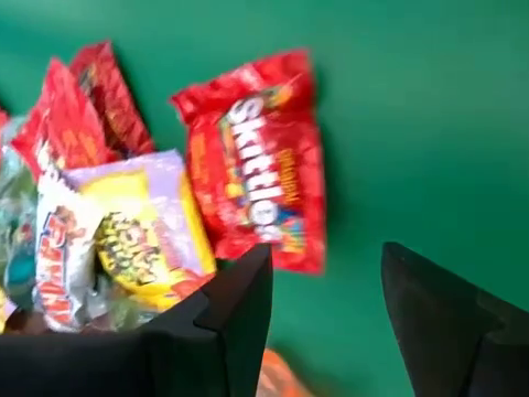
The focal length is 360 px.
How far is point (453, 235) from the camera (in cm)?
11.9
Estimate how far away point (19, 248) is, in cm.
21.8
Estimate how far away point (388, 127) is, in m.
0.125
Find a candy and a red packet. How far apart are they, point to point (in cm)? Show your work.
Candy: pixel (152, 247), depth ≈ 17.0 cm
Red packet: pixel (256, 158), depth ≈ 14.2 cm
Offset in the image plane ≈ 6.6 cm
Depth offset = 17.0 - 14.2 = 2.8 cm
Straight-line distance = sqrt(offset in the image plane^2 + depth offset^2) = sqrt(6.6^2 + 2.8^2) = 7.2 cm
